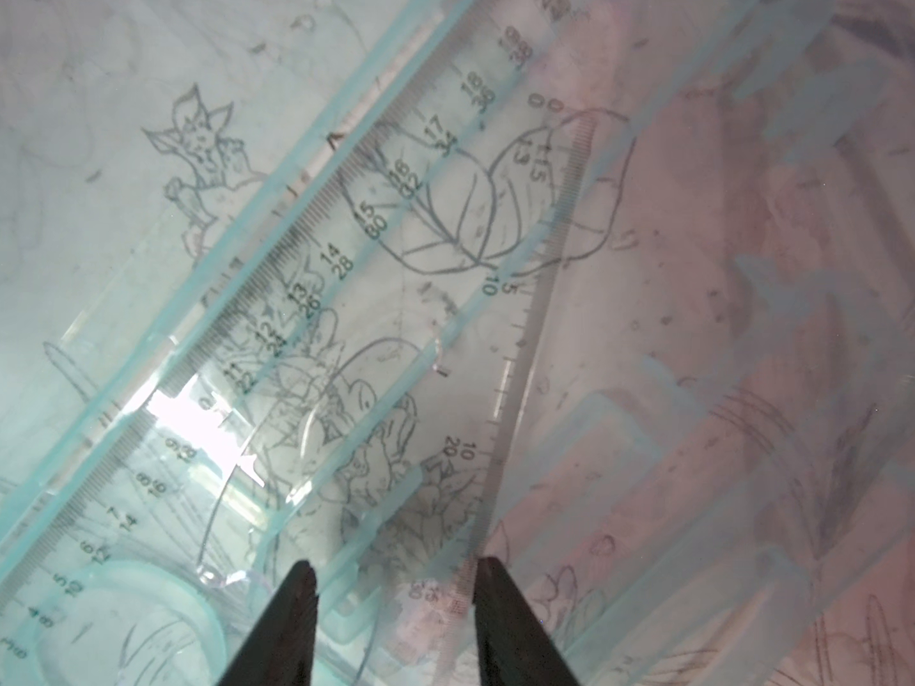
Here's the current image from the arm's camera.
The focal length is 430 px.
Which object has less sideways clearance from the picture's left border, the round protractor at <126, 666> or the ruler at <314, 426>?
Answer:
The round protractor
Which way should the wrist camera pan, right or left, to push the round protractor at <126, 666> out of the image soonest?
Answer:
Right
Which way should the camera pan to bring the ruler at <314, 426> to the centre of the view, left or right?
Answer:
Left
